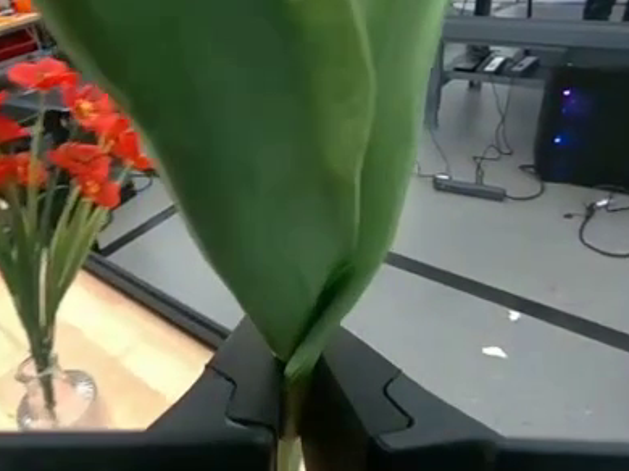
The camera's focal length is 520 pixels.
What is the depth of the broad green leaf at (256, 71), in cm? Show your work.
Physical size ≈ 3.0 cm
Endpoints: (150, 144), (356, 4)
Size in the image = √((356 - 150)² + (144 - 4)²) = 249 px
Depth = focal length × physical size / size in the image = 520 × 3.0 / 249 = 6.3 cm
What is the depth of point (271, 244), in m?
0.073
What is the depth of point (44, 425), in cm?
36.1
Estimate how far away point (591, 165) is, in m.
2.023
